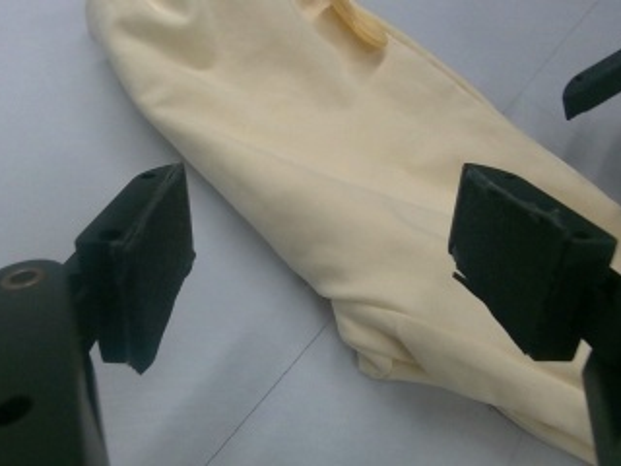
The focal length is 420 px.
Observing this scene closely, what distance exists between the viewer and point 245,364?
172mm

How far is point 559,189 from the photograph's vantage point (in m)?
0.23

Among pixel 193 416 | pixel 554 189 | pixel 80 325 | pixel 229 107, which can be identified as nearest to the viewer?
pixel 80 325

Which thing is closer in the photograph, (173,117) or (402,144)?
(173,117)

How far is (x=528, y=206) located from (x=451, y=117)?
0.538 feet

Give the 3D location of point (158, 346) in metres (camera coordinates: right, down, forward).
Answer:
(-0.032, 0.024, 0.088)

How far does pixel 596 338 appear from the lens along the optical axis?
78 mm

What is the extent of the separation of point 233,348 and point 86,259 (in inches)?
4.29

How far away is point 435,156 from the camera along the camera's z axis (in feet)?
0.75

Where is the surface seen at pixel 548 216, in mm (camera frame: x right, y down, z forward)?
(46, -3, 83)

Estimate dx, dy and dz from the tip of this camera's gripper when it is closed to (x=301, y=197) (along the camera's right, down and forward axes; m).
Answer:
(-0.005, -0.010, 0.069)

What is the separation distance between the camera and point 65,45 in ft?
0.77

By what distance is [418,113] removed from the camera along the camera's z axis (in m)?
0.24

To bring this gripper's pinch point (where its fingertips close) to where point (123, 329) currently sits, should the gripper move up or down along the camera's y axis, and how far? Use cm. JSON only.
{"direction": "down", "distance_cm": 2.3}

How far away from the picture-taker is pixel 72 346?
0.06 meters

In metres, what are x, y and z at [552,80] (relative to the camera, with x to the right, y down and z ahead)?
(0.180, -0.114, 0.319)

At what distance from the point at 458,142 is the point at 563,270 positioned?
168mm

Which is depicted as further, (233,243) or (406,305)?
(233,243)

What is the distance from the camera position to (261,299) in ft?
0.61

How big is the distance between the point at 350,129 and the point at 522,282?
155 millimetres

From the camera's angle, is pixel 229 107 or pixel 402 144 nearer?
pixel 229 107

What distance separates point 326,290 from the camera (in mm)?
177

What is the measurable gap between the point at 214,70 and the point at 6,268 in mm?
161

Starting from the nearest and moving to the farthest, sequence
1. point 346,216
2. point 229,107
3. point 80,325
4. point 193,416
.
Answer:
point 80,325 → point 193,416 → point 346,216 → point 229,107

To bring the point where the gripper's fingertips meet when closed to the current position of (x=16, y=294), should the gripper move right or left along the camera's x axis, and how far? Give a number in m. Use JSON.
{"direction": "left", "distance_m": 0.050}

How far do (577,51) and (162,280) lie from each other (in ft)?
1.28

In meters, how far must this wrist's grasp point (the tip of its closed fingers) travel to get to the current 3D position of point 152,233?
0.04
